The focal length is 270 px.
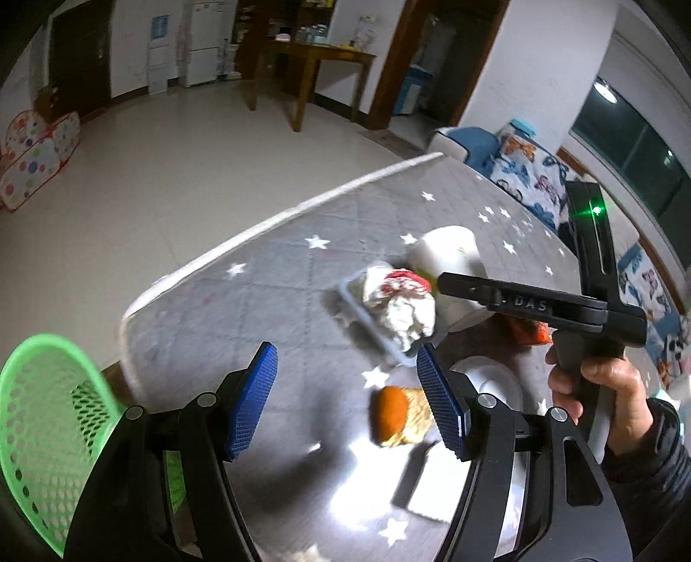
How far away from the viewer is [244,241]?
24.1 centimetres

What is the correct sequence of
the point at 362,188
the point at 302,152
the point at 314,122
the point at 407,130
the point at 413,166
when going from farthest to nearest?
the point at 407,130
the point at 314,122
the point at 302,152
the point at 413,166
the point at 362,188

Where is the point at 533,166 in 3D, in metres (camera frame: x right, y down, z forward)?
(1.239, -0.755, 1.350)

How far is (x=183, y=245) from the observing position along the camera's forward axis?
3.369 ft

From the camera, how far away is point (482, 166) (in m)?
1.49

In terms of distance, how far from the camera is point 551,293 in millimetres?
116

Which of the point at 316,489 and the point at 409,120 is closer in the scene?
the point at 316,489

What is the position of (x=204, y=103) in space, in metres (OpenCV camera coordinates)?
(-1.627, -1.983, 2.193)

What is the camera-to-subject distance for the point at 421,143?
98.40 inches

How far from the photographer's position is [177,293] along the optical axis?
0.19m

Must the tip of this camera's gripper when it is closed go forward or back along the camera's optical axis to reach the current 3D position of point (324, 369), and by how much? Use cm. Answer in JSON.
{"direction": "forward", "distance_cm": 5.7}

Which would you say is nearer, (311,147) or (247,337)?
(247,337)

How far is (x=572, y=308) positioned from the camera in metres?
0.11

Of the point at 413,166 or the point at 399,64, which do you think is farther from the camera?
the point at 399,64

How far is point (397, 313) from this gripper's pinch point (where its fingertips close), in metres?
0.06

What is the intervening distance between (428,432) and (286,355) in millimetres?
122

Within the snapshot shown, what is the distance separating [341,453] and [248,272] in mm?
164

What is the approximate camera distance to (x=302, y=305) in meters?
0.22

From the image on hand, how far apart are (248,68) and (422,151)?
3176 millimetres

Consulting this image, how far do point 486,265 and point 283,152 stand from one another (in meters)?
1.78

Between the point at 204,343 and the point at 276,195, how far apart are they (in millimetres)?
1351

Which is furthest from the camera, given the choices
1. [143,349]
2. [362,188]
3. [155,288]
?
[362,188]

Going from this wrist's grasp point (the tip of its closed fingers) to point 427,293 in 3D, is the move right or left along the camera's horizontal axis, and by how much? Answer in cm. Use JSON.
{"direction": "right", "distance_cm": 5.6}

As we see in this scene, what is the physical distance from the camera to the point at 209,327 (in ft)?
0.60

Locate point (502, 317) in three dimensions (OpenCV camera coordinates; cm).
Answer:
(17.3, 4.2, 26.4)

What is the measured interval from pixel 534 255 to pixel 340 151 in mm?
1847

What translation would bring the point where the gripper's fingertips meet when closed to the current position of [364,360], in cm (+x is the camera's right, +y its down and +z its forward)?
(1.2, 2.8, 6.8)
